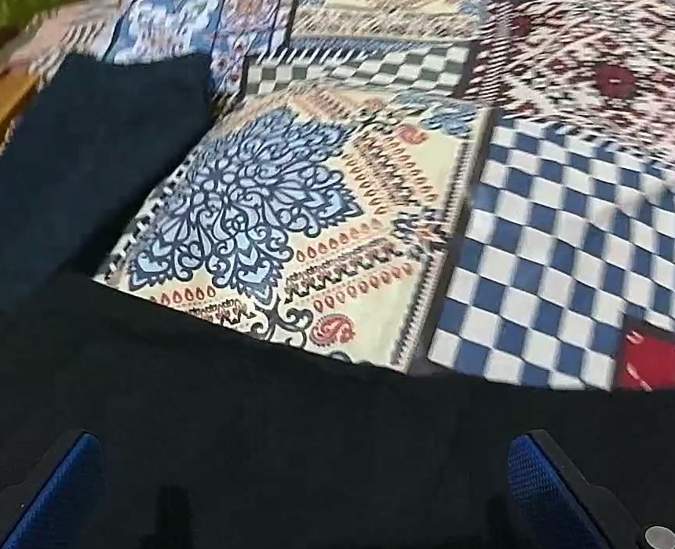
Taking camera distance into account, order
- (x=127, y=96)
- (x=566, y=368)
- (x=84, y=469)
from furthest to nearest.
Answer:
1. (x=127, y=96)
2. (x=566, y=368)
3. (x=84, y=469)

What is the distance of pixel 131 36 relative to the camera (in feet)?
1.558

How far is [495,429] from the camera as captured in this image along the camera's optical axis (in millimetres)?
166

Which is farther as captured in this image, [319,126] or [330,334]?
[319,126]

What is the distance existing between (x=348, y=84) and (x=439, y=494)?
271 millimetres

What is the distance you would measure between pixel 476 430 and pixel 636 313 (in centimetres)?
11.7

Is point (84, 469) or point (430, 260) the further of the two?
point (430, 260)

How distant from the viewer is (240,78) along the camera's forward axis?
425mm

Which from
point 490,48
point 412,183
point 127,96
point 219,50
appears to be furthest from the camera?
point 219,50

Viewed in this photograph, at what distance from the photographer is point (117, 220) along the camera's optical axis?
0.279 metres

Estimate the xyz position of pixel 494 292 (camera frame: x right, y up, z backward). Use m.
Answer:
(0.075, -0.008, -0.225)

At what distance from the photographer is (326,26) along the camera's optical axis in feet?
1.363

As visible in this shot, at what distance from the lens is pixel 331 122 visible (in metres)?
0.265

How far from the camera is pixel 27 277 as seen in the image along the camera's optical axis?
23.9 cm

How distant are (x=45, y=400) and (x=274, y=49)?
1.221ft

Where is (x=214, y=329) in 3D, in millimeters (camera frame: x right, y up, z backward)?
(-54, -24, -208)

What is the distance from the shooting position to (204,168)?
26.2 centimetres

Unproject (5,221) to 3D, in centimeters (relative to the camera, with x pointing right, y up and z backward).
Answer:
(-26.8, 4.8, -32.6)

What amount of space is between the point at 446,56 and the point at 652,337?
0.259 metres

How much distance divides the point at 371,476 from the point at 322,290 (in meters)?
0.094

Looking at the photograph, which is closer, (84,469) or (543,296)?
(84,469)

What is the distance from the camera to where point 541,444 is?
10.4cm

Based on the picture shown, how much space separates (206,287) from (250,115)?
0.126 meters
